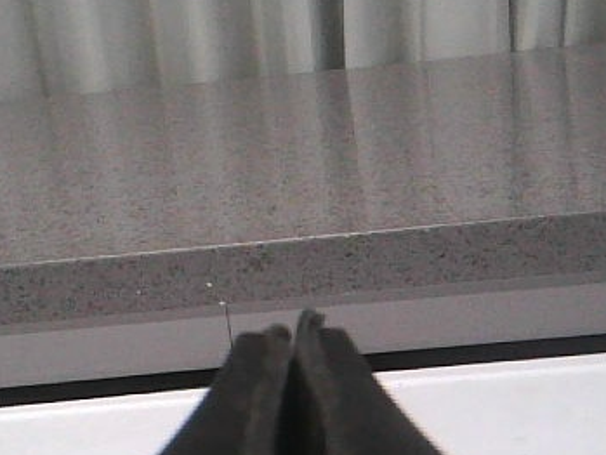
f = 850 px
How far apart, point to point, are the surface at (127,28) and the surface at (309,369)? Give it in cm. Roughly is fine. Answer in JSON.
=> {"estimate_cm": 107}
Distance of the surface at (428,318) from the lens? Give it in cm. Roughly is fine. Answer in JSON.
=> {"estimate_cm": 54}
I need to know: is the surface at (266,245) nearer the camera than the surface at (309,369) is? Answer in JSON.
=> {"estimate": false}
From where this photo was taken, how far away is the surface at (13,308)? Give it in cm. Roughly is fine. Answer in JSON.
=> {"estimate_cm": 53}
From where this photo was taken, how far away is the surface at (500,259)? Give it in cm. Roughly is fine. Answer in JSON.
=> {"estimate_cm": 52}
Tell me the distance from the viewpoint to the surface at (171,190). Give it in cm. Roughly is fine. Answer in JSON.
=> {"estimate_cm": 65}
